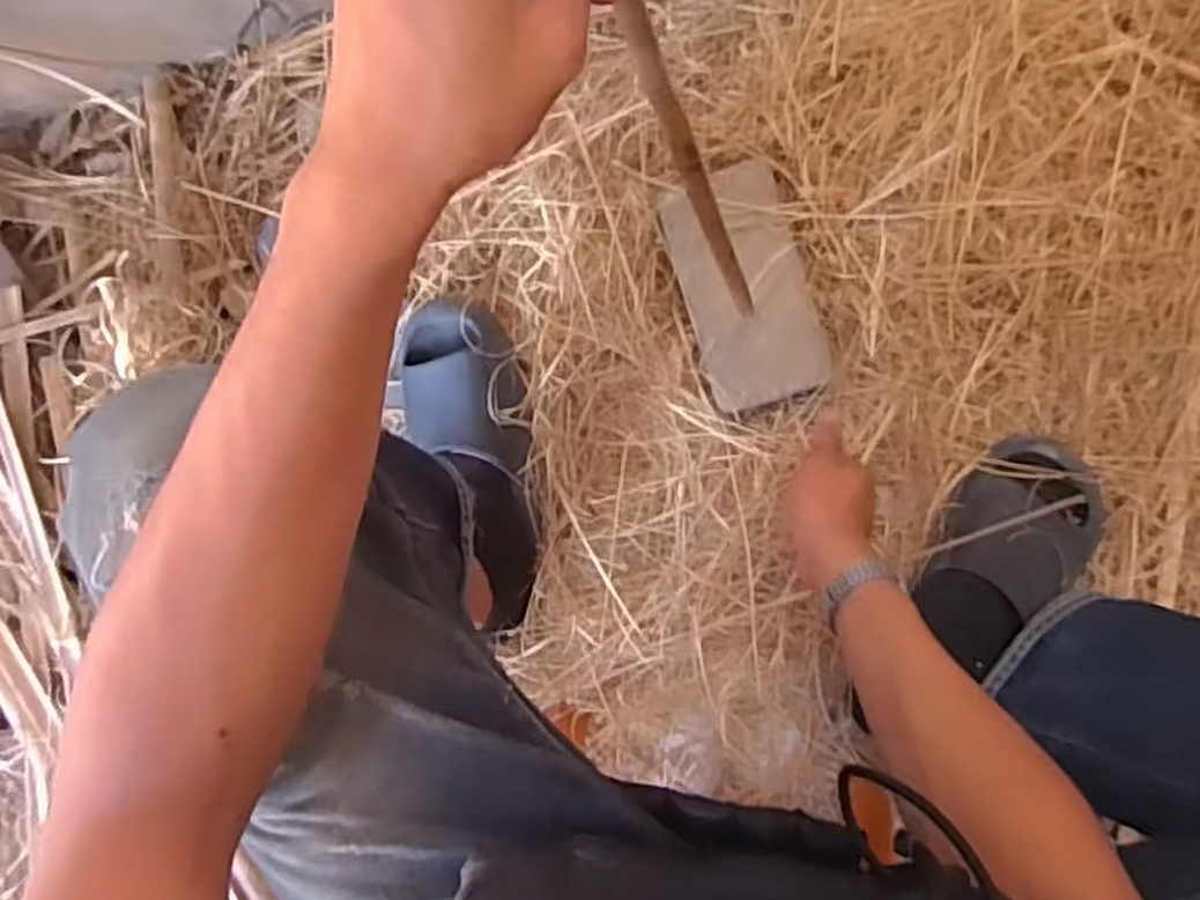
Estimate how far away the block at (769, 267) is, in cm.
77.8
